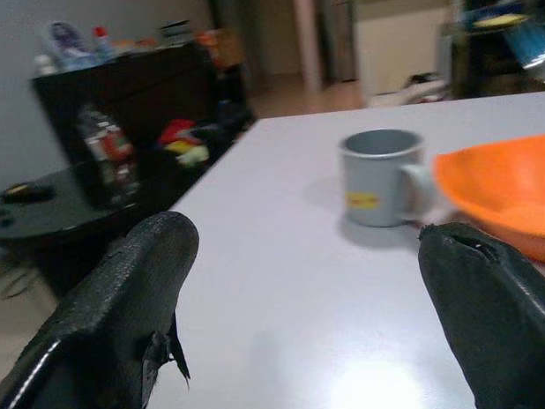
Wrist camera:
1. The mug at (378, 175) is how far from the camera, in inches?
about 12.9in
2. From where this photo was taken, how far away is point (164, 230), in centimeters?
about 8.6cm
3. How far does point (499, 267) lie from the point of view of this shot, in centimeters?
about 6.9cm
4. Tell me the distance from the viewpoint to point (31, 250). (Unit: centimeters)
about 102.1cm
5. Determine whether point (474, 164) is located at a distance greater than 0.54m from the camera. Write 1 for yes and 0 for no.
0
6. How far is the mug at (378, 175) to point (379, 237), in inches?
about 2.3in
